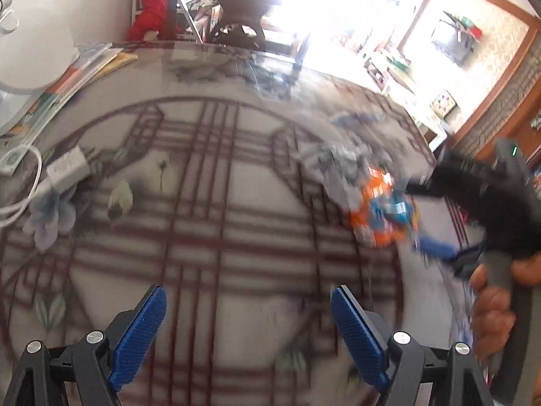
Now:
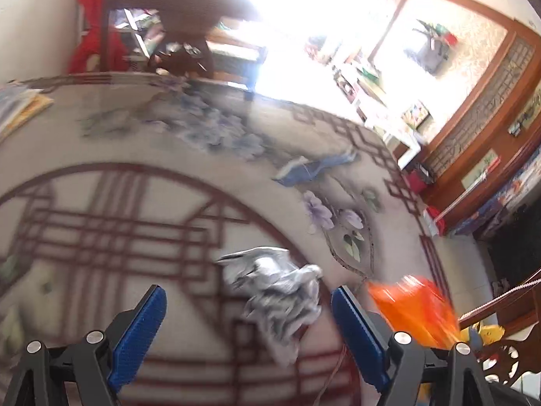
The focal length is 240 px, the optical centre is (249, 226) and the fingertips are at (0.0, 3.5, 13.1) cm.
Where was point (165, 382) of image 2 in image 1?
[264, 229]
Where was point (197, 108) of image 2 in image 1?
[264, 71]
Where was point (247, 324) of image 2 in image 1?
[320, 199]
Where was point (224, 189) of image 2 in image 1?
[294, 121]
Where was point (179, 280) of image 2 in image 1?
[272, 165]
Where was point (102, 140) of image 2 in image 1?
[196, 84]
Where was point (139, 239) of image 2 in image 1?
[240, 140]
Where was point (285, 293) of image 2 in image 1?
[350, 160]
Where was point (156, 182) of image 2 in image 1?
[246, 111]
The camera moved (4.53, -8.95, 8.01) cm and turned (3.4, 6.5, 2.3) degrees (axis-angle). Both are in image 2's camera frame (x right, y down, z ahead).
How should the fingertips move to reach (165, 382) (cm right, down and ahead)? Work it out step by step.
In image 1: (264, 229)
Lens distortion: too large to triangulate
Depth by eye ≈ 12.8 cm
Right of the camera ≈ -5.6 cm
Down from the camera ≈ 10.5 cm
Offset = (right, down, depth) - fingertips = (-5.6, 10.5, 12.8) - (0.0, 3.5, 13.1) = (-5.6, 7.0, -0.3) cm
Between the fingers? no
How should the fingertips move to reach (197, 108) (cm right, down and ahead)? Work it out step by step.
In image 1: (264, 71)
Lens distortion: too large to triangulate
Depth by eye ≈ 29.7 cm
Right of the camera ≈ -7.1 cm
Down from the camera ≈ -16.2 cm
Offset = (right, down, depth) - fingertips = (-7.1, -16.2, 29.7) - (0.0, 3.5, 13.1) = (-7.1, -19.7, 16.6) cm
Between the fingers? no
